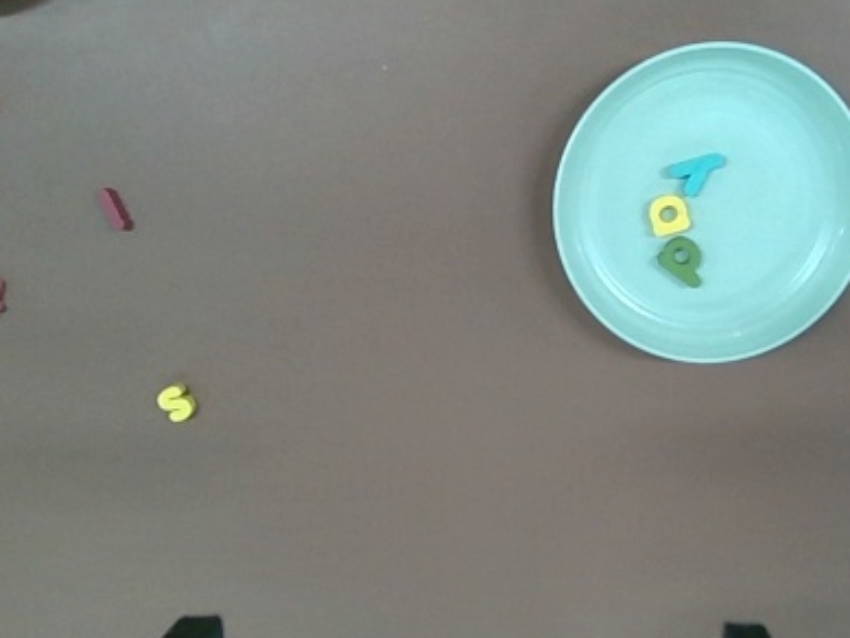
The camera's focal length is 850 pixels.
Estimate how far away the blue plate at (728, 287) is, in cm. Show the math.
Real size ~ 19.8 cm
Opposite edges: (598, 318), (829, 86)
Apparent size = sqrt((829 - 598)**2 + (318 - 86)**2) = 327 px
Depth = focal length * real size / apparent size = 850 * 19.8 / 327 = 51.5 cm
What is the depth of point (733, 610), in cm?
62.4
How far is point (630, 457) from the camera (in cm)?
59.4
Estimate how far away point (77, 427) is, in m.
0.597
